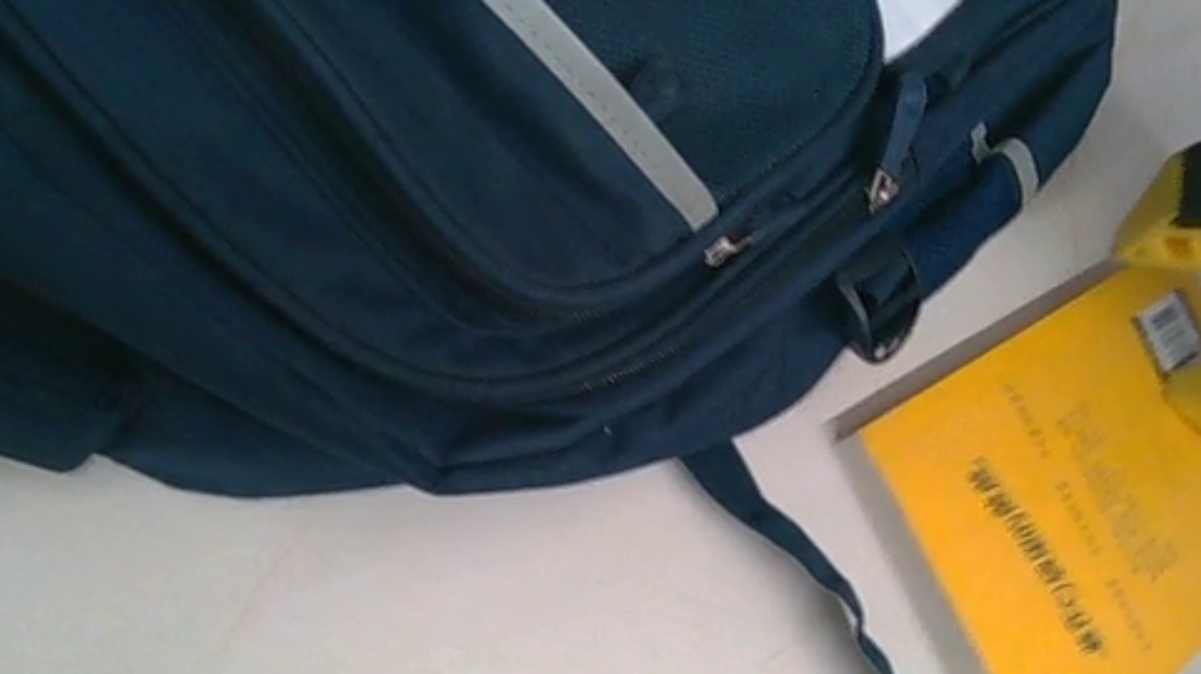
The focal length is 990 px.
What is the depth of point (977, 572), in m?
0.350
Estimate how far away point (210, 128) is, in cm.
20.3
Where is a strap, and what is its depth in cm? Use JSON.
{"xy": [717, 468], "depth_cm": 32.6}
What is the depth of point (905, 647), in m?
0.345
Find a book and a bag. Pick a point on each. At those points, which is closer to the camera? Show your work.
Book: at (1094, 537), depth ≈ 37.3 cm
Bag: at (268, 151), depth ≈ 20.6 cm
Depths: 20.6 < 37.3
Closer: bag
